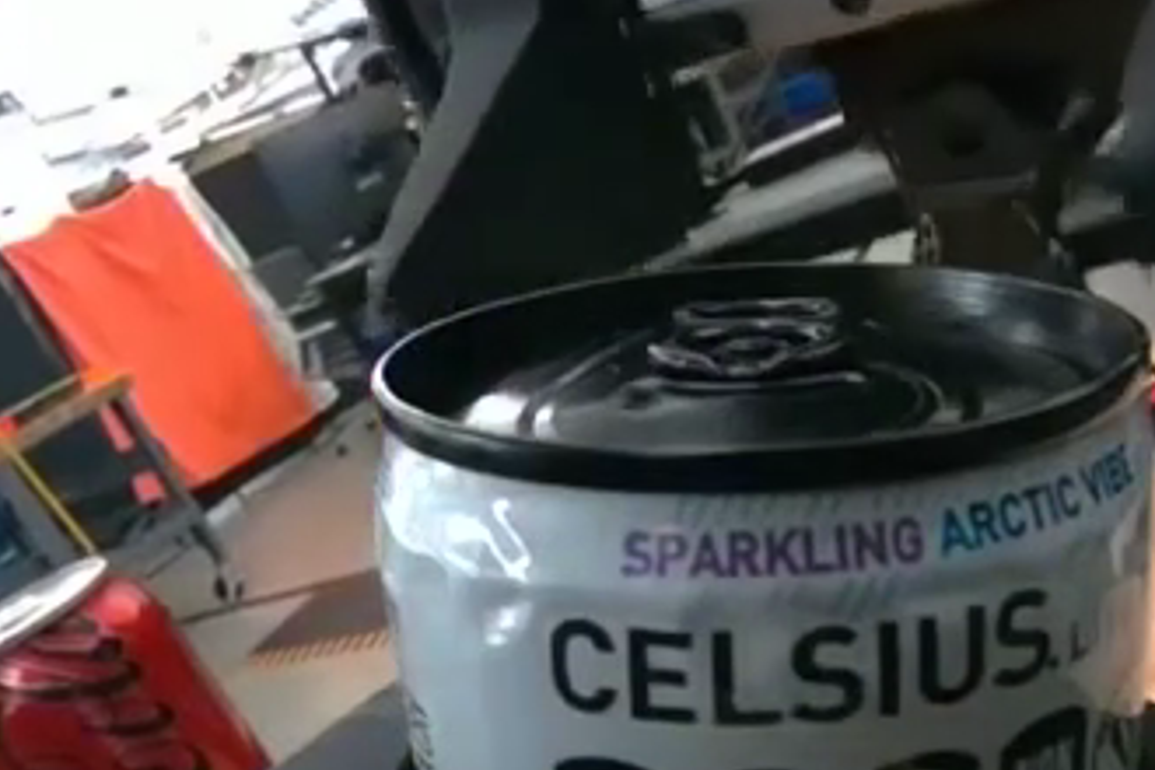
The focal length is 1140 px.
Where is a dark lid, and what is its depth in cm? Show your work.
Location: (722, 379)
Endpoints: (376, 378), (1139, 378)
Span in pixels = 1139 - 376 = 763 px
Actual span ~ 4.8 cm
Distance from the camera = focal length * actual span / span in pixels = 1140 * 4.8 / 763 = 7.2 cm
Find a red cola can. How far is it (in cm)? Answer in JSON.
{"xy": [92, 733], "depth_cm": 28.9}
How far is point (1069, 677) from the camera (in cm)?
6.7
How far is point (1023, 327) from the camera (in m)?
0.08
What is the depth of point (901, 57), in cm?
16.6
